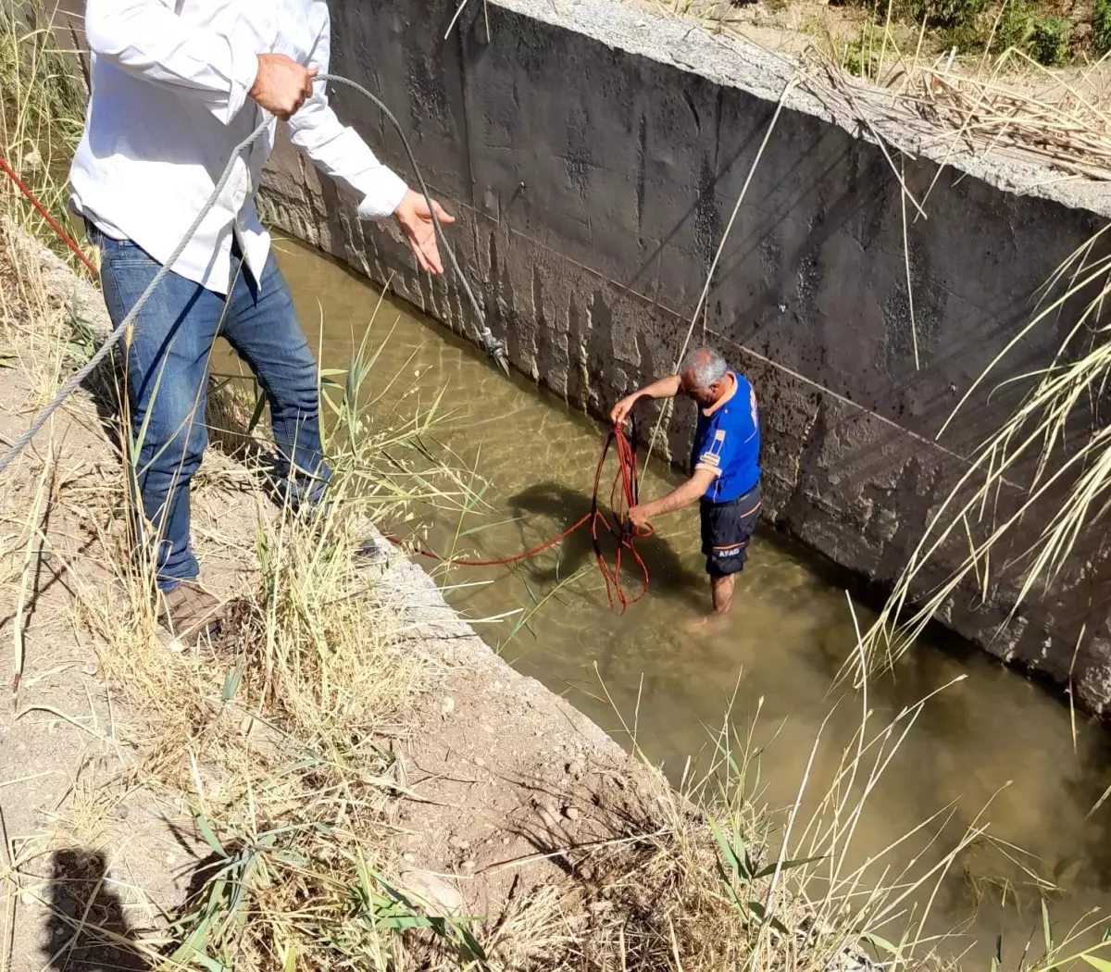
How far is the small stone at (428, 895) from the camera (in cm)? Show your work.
Edge pixels: (400, 873), (464, 911)
Physical size ≈ 16.3 cm
Size in pixels = sqrt((464 - 400)^2 + (911 - 873)^2) = 74 px
Focal length ≈ 1000 px
Depth = focal length * physical size / size in pixels = 1000 * 16.3 / 74 = 220.3 cm
